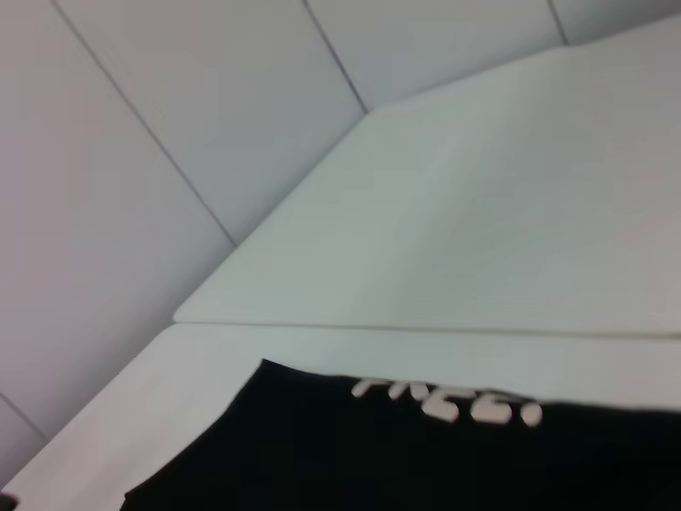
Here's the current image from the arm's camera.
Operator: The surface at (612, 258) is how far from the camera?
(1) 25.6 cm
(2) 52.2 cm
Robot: 2
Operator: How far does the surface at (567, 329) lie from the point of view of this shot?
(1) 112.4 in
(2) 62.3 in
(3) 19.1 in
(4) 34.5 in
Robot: 3
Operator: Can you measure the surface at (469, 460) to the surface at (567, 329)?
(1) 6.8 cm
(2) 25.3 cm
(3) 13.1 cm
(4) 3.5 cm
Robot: 3
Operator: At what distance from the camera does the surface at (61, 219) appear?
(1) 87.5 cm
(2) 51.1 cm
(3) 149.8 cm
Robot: 1
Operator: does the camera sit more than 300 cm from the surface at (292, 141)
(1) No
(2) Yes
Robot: 1
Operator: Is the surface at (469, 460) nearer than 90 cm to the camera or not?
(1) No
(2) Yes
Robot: 2
